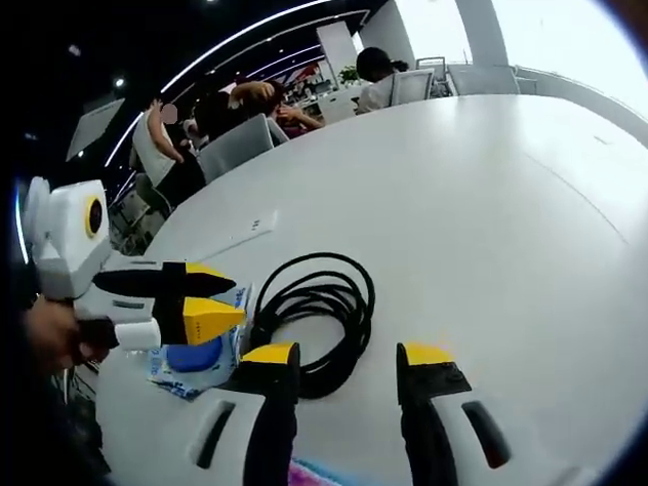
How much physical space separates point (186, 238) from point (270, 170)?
303mm

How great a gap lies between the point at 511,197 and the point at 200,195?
98.7cm

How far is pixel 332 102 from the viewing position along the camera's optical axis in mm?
2300

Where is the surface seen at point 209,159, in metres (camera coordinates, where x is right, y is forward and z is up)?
(-0.605, 0.963, 0.436)

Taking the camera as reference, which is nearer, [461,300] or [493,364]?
[493,364]

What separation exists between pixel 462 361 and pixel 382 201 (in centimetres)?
22.1

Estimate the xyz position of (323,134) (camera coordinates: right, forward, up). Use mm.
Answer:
(-7, 686, 375)

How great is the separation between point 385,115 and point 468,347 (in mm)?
758

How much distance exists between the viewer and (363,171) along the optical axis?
1.196ft

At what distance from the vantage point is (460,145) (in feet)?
1.080

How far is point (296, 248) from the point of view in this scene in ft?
0.911

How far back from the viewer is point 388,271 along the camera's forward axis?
200 millimetres

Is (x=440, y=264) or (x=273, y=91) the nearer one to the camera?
(x=440, y=264)

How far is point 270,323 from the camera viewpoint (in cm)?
19.4

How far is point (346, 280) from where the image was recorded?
201 mm

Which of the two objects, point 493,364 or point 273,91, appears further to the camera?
point 273,91

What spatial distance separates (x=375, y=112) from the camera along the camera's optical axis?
73.4 cm
